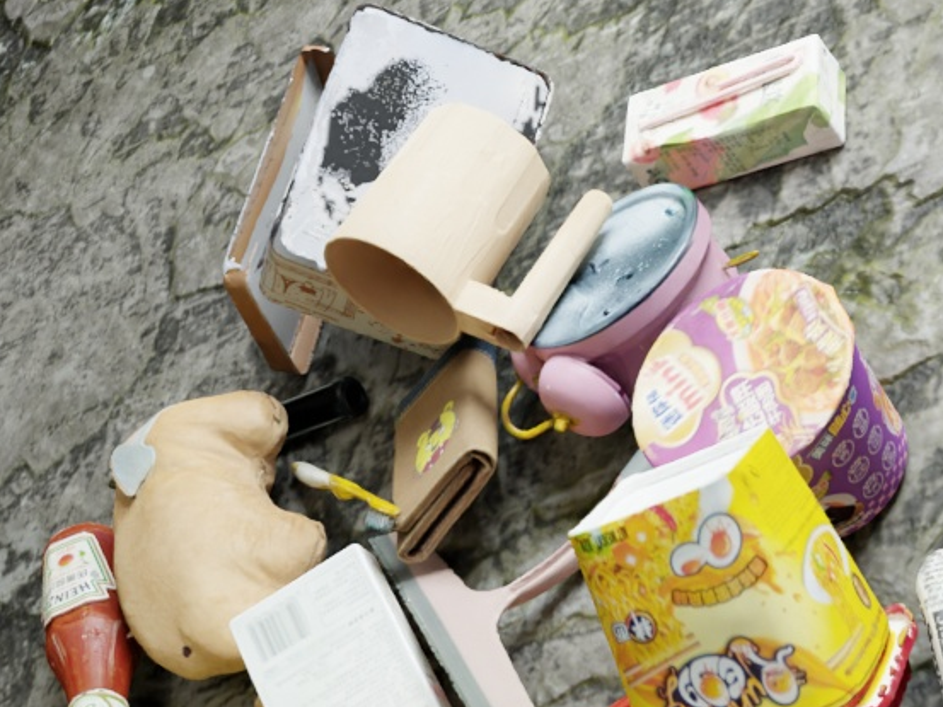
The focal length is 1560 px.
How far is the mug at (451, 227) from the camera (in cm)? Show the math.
Edge pixels: (535, 145), (398, 335)
Physical size ≈ 12.5 cm
Size in pixels = sqrt((535 - 398)^2 + (335 - 145)^2) = 234 px
Distance from the camera = focal length * physical size / size in pixels = 1560 * 12.5 / 234 = 83.3 cm
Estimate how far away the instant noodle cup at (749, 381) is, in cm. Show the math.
Edge pixels: (642, 362), (908, 460)
Physical size ≈ 13.3 cm
Size in pixels = sqrt((908 - 642)^2 + (460 - 362)^2) = 283 px
Distance from the camera = focal length * physical size / size in pixels = 1560 * 13.3 / 283 = 73.3 cm
